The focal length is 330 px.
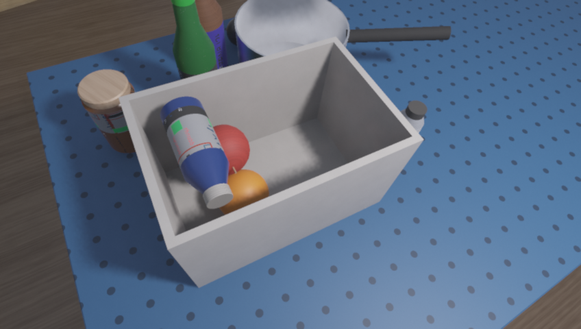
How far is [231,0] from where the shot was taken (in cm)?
187.8

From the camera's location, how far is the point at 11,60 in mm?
1509

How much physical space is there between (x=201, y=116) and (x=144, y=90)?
7.7 centimetres

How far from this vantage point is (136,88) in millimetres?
614

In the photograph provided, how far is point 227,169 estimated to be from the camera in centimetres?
36.7

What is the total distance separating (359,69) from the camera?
436mm

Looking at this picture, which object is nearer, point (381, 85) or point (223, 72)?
point (223, 72)

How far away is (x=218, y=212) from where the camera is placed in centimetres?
49.2

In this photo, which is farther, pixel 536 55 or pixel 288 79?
pixel 536 55

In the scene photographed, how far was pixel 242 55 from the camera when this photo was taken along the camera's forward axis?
1.833ft

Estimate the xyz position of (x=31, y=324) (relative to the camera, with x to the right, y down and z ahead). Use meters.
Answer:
(-0.766, 0.474, 0.966)

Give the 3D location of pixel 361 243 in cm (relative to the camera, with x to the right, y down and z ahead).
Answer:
(10.6, 11.8, 48.7)

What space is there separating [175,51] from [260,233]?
288 mm

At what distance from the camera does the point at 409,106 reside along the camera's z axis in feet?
1.676

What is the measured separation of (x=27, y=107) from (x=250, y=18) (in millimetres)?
1283

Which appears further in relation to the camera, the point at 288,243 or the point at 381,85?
the point at 381,85

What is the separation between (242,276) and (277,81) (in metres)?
0.279
